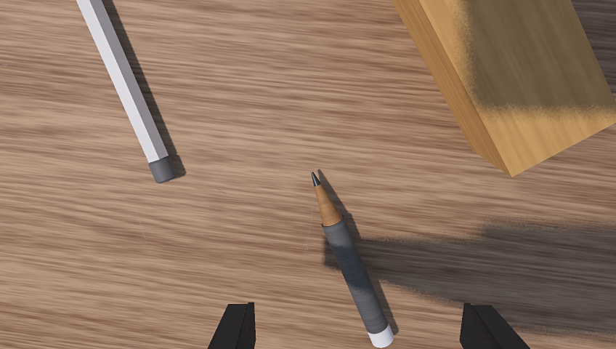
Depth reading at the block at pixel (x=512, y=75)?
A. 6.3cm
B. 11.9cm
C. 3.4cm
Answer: B.
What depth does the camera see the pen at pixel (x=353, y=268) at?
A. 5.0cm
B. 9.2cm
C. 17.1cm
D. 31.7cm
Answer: C.
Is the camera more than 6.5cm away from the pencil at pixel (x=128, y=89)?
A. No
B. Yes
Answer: B.
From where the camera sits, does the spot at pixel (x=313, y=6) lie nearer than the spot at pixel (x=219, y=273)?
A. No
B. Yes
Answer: B.
